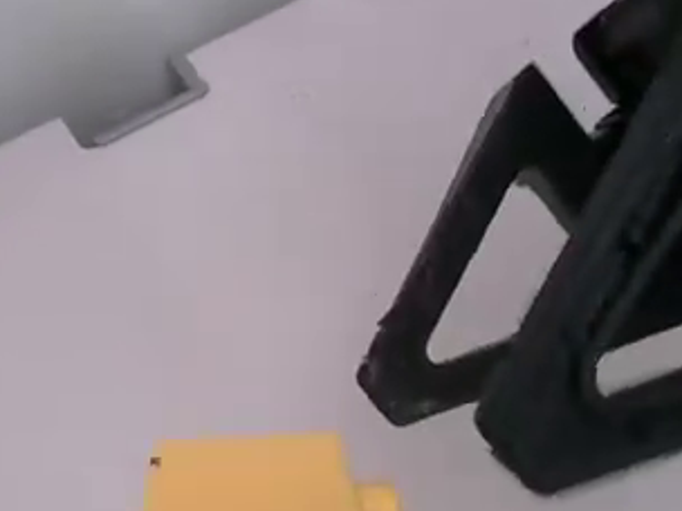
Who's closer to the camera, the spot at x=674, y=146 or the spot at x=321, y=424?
The spot at x=674, y=146.
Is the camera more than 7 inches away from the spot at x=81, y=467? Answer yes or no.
Yes.
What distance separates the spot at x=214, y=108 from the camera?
16.2 inches.
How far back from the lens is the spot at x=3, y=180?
15.4 inches.
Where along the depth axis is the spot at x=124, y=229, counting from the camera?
14.6 inches.
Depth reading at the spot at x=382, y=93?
16.1 inches.
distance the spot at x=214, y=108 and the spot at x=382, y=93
3.0 inches.
